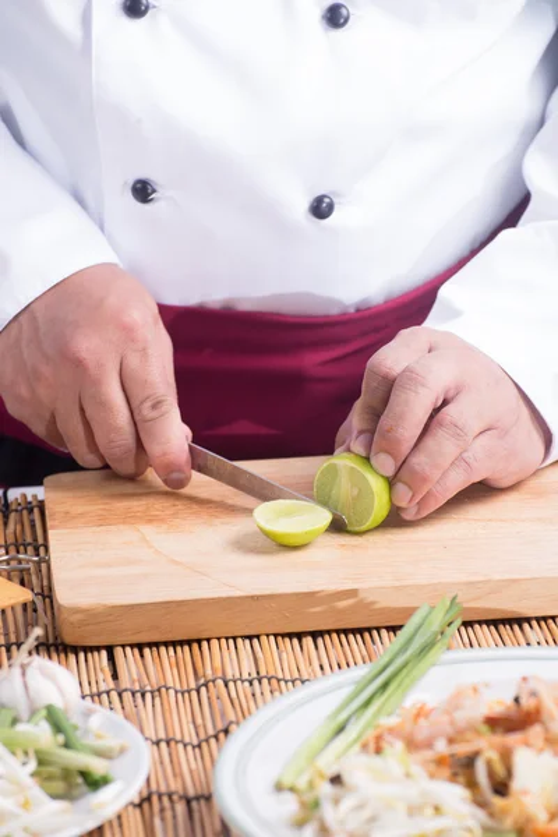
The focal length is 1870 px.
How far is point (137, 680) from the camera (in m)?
0.932
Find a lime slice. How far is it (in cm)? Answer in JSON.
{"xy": [292, 521], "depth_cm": 104.6}
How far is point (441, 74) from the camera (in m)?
1.170
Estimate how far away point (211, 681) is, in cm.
92.2
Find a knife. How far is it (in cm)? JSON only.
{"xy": [247, 480], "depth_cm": 112.0}
